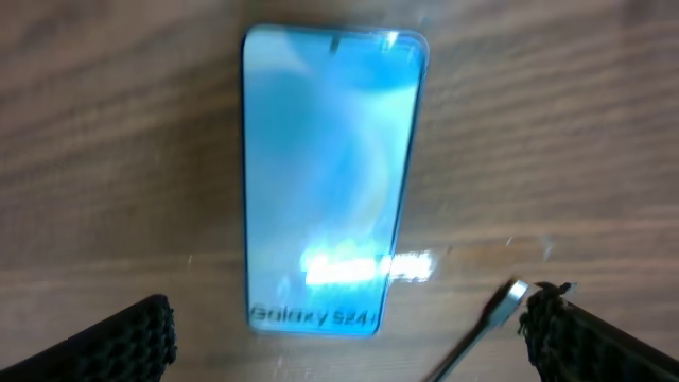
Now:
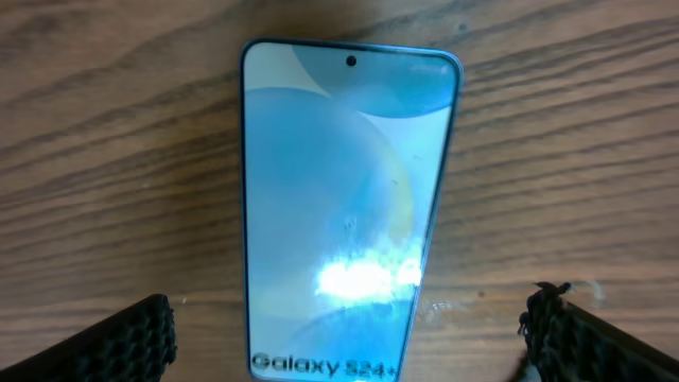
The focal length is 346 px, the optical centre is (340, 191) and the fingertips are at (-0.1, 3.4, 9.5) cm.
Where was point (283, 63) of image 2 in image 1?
[278, 46]
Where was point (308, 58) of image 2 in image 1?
[298, 42]
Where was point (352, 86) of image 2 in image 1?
[336, 67]
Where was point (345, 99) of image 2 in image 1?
[329, 79]
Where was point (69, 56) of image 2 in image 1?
[88, 44]
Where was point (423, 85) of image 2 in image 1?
[395, 67]
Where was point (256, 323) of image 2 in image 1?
[254, 279]
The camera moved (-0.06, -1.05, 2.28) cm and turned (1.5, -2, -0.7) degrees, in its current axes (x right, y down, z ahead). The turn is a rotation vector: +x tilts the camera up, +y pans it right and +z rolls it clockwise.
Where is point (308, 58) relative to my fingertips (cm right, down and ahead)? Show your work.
Same point in image 1: (298, 42)
Lens distortion: small
Without the rotation = (298, 42) rotated by (-1.5, 2, 0.7) degrees = (312, 53)
Shift in y = 53 − 58 = -5 px, too small to triangulate
Depth by eye ≈ 11.2 cm
Right of the camera = (x − centre x) × depth ÷ focal length = (308 − 340) × 11.2 ÷ 346 = -1.0 cm
Down from the camera = (y − centre y) × depth ÷ focal length = (58 − 191) × 11.2 ÷ 346 = -4.3 cm
From the fingertips = (right, down, depth) − fingertips = (-1.0, -4.3, 11.2) − (-0.1, 3.4, 9.5) = (-0.9, -7.7, 1.7) cm
Between the fingers? no
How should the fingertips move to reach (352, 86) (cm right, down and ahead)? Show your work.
Same point in image 1: (336, 67)
Lens distortion: small
Without the rotation = (336, 67) rotated by (-1.5, 2, 0.7) degrees = (350, 77)
Shift in y = 77 − 86 = -9 px, too small to triangulate
Depth by eye ≈ 11.5 cm
Right of the camera = (x − centre x) × depth ÷ focal length = (352 − 340) × 11.5 ÷ 346 = 0.4 cm
Down from the camera = (y − centre y) × depth ÷ focal length = (86 − 191) × 11.5 ÷ 346 = -3.5 cm
From the fingertips = (right, down, depth) − fingertips = (0.4, -3.5, 11.5) − (-0.1, 3.4, 9.5) = (0.5, -6.9, 2.0) cm
Between the fingers? no
